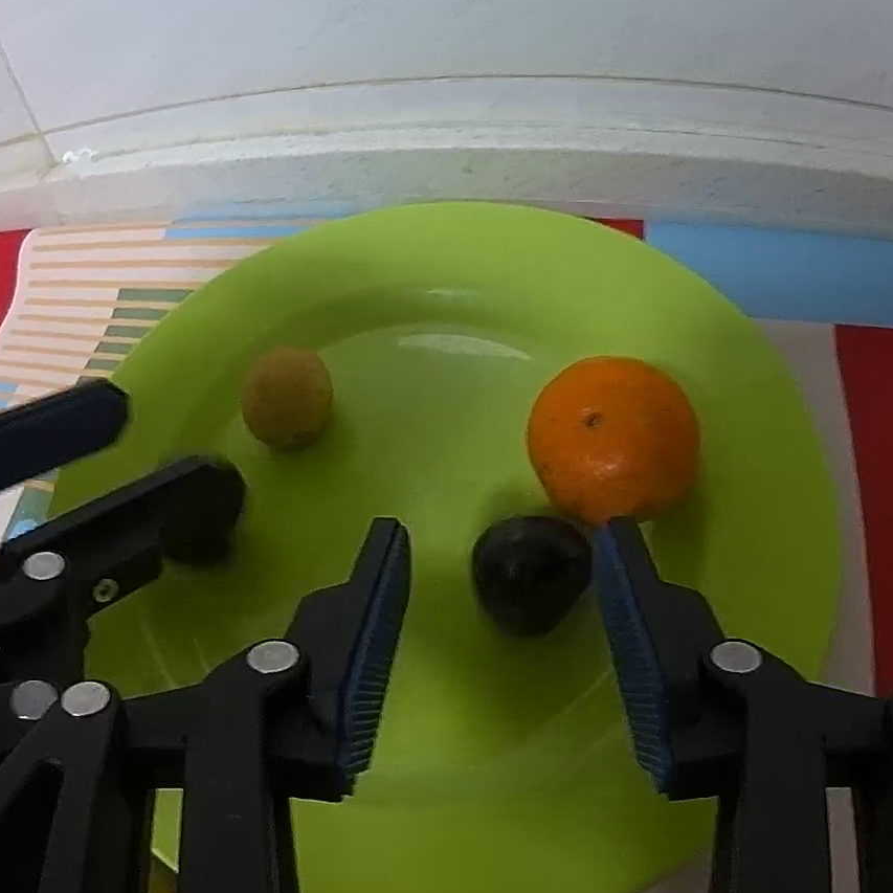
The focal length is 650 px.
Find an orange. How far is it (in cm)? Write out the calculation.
Location: (611, 428)
Endpoints: (527, 440), (698, 440)
Size in the image = 698 - 527 = 171 px
Physical size ~ 4.0 cm
Depth = focal length * physical size / size in the image = 650 * 4.0 / 171 = 15.2 cm
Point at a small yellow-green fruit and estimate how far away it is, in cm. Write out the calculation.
Location: (286, 391)
Endpoints: (286, 347), (286, 450)
Size in the image = 450 - 347 = 103 px
Physical size ~ 2.9 cm
Depth = focal length * physical size / size in the image = 650 * 2.9 / 103 = 18.3 cm
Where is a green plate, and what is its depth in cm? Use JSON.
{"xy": [501, 816], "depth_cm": 11.2}
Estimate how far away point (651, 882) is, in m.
0.094
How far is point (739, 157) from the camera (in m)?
0.194
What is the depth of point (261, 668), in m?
0.072
